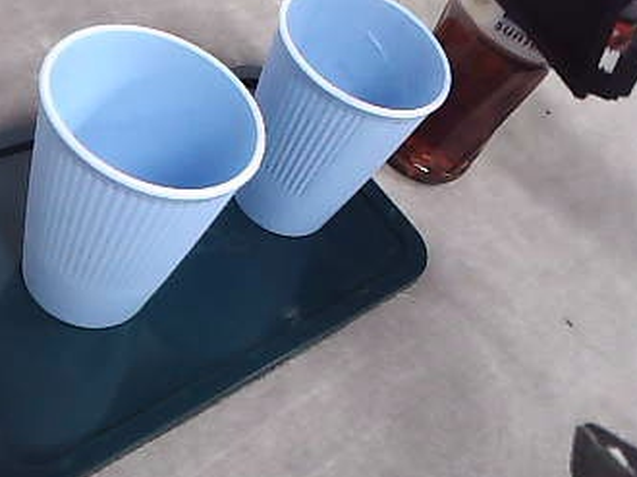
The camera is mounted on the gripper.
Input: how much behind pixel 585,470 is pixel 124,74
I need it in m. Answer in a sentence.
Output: It's 0.228 metres deeper.
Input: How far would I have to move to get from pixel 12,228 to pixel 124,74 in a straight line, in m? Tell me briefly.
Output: Just about 0.097 metres.
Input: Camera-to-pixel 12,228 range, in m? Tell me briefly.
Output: Depth: 0.390 metres.
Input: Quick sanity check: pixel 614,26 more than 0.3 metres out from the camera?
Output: Yep
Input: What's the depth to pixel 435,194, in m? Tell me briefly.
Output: 0.538 metres, roughly.
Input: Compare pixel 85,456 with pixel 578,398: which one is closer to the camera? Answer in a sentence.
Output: Pixel 85,456 is nearer.
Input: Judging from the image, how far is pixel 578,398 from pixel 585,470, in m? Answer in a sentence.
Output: It's about 0.386 metres.
